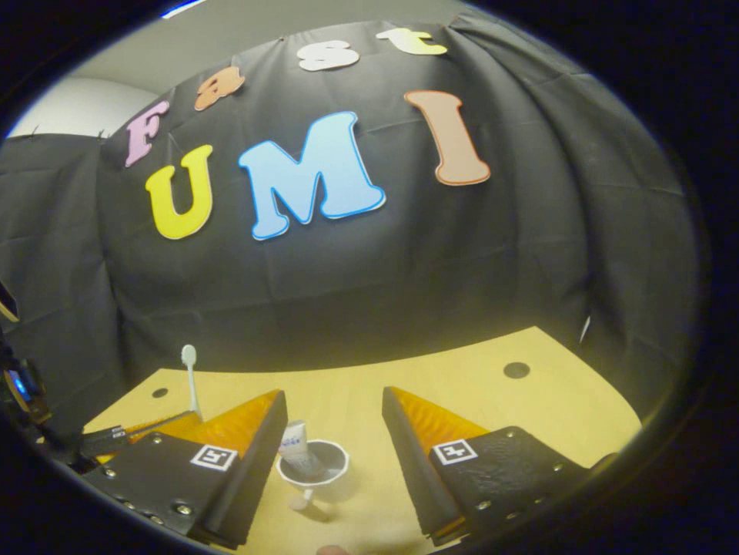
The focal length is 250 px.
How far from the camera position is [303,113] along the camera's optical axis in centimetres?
49.7

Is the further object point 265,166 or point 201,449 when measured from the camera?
point 265,166

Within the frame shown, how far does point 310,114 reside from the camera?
19.55 inches

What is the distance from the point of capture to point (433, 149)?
0.497 metres

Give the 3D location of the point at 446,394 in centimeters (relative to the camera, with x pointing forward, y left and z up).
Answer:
(35.1, -13.5, -21.3)

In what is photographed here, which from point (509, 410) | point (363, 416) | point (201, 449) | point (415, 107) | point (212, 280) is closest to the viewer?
point (201, 449)

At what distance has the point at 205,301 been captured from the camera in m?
0.602

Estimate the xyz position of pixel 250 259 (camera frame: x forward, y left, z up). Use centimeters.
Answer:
(57.4, 30.0, 5.4)

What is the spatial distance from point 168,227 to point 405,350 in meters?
0.816

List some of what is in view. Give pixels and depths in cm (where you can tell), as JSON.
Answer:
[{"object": "toothpaste", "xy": [298, 447]}, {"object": "toothbrush", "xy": [190, 378]}, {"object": "desk", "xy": [492, 393], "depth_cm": 32.0}]

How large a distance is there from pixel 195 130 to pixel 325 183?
544mm

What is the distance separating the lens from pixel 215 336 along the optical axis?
24.37 inches

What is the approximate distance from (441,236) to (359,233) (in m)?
0.189

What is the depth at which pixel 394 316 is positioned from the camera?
22.86 inches

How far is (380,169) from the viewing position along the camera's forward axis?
20.29 inches

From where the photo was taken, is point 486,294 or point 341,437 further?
point 486,294

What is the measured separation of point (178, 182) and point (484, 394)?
98.4 centimetres

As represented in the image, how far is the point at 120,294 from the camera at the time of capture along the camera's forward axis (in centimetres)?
57.5
